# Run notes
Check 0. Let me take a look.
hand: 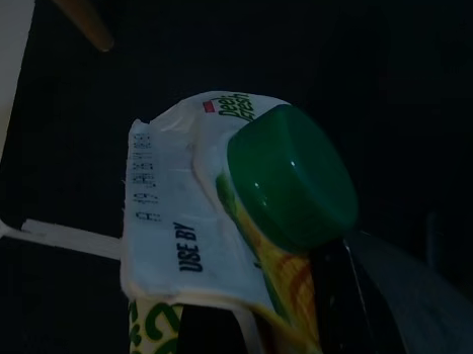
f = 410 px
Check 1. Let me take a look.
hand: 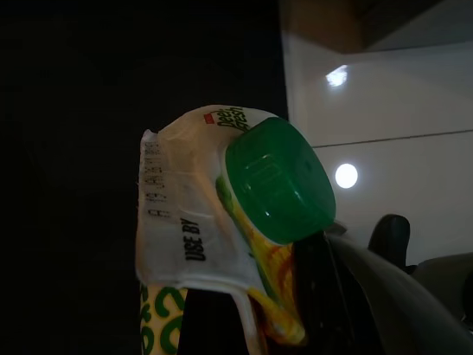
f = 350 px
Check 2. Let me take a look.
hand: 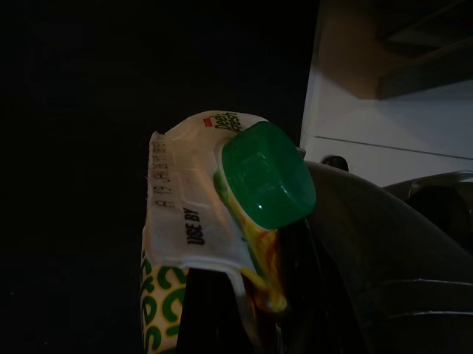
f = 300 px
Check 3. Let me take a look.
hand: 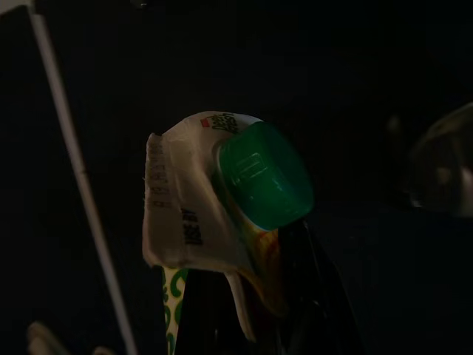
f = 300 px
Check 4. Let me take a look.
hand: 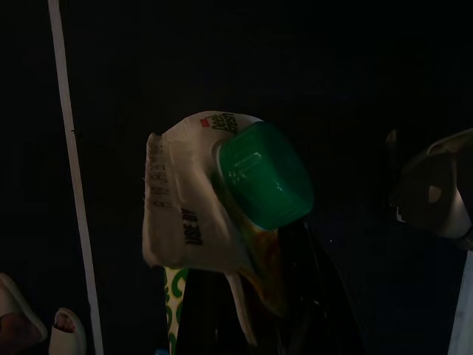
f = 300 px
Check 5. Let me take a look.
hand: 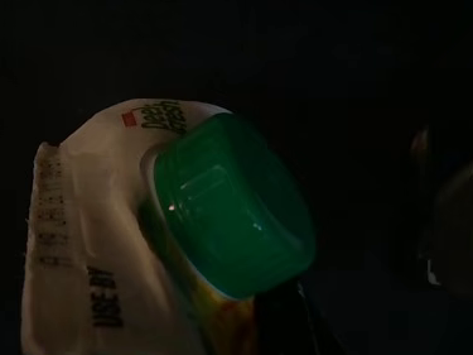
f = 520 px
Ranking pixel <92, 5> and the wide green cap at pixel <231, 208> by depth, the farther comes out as pixel <92, 5>.
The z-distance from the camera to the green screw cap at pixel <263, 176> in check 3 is 6.6 cm.
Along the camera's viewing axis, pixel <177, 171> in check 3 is 7.5 cm out.
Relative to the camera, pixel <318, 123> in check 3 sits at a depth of 36.7 cm.
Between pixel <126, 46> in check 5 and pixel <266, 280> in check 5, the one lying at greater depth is pixel <126, 46> in check 5.
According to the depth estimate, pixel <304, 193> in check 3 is 7.0 cm from the camera.
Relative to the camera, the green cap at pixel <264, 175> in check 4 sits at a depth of 6.5 cm.
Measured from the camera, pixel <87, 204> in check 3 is 39.8 cm away.
